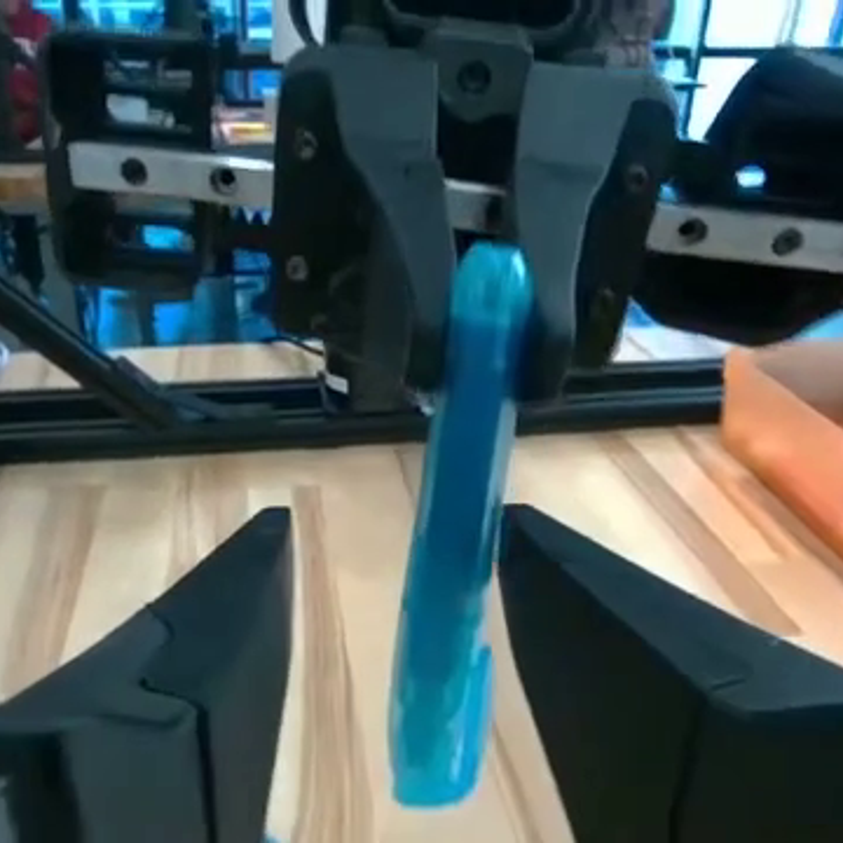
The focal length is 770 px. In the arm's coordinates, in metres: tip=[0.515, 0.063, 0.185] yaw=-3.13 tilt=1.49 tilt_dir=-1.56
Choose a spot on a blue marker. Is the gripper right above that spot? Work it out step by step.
Blue marker: pixel (443, 659)
Where the gripper would land: (411, 545)
Offset right in the image: about 0.003 m
Offset up in the image: about -0.012 m
Image right, in the arm's axes = (cos(yaw), sin(yaw)) = (cos(-3.13), sin(-3.13)) = (-1.000, -0.012)
Image up, in the arm's axes = (-sin(yaw), cos(yaw)) = (0.012, -1.000)
Move = offset right * image right + offset up * image up = 0.003 * (-1.000, -0.012) + (-0.012) * (0.012, -1.000) = (-0.003, 0.012) m
Target = tip + move = (0.515, 0.063) + (-0.003, 0.012) = (0.512, 0.075) m
Length of the move = sqrt((-0.003)^2 + 0.012^2) = 0.012 m
Lined up (within 0.02 m)? 0.012 < 0.02, so yes
